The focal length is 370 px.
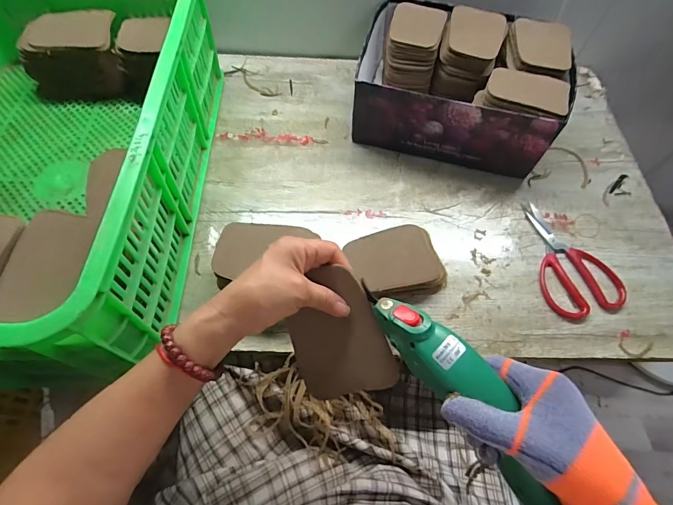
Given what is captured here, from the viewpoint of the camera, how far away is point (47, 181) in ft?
1.920

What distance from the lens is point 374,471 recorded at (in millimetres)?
445

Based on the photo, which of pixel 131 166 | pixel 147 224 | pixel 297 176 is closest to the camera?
pixel 131 166

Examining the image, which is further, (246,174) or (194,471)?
(246,174)

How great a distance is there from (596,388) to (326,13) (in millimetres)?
1153

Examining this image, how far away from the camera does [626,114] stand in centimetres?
104.2

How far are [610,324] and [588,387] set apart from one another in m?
0.649

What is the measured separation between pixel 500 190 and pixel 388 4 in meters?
0.405

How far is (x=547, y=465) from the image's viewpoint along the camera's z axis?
238mm

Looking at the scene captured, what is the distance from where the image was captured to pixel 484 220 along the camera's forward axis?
0.584 metres

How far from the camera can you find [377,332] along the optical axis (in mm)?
327

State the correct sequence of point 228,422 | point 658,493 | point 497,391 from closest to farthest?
point 497,391, point 228,422, point 658,493

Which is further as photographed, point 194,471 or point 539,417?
point 194,471

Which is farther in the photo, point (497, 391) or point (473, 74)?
point (473, 74)

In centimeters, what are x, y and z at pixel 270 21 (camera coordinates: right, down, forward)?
(-13.9, -48.3, 77.7)

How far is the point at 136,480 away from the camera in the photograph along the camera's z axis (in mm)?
279

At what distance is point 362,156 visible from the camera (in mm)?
648

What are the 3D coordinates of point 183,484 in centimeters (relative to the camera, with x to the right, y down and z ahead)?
(-17.6, 26.6, 42.5)

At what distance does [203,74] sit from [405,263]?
0.449 meters

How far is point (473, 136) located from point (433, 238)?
17.2 cm

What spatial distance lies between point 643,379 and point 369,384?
42.94 inches

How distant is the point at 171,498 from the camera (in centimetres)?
42.8

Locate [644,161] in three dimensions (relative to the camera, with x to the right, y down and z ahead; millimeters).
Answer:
(877, -258, 1059)
